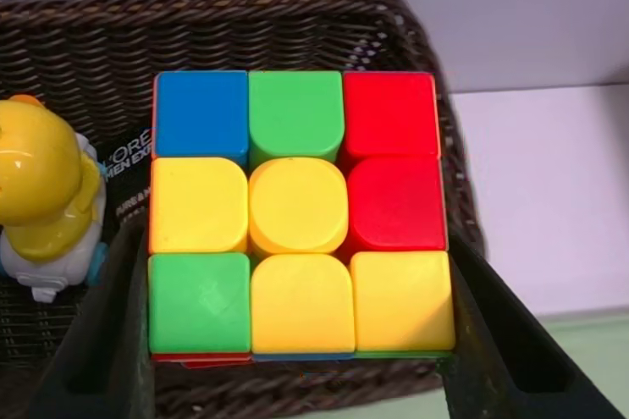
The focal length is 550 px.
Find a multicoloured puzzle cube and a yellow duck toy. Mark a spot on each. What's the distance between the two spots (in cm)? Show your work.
Multicoloured puzzle cube: pixel (297, 212), depth ≈ 10.9 cm
Yellow duck toy: pixel (30, 183), depth ≈ 21.2 cm
Difference in the image plane ≈ 9.6 cm
Depth difference = 21.2 - 10.9 = 10.3 cm
Straight-line distance = sqrt(difference in the image plane^2 + depth difference^2) = sqrt(9.6^2 + 10.3^2) = 14.1 cm
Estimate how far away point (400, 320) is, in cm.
10.5
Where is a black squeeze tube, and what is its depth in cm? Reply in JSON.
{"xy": [131, 170], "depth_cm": 29.5}
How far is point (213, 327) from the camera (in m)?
0.104
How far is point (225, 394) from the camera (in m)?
0.214
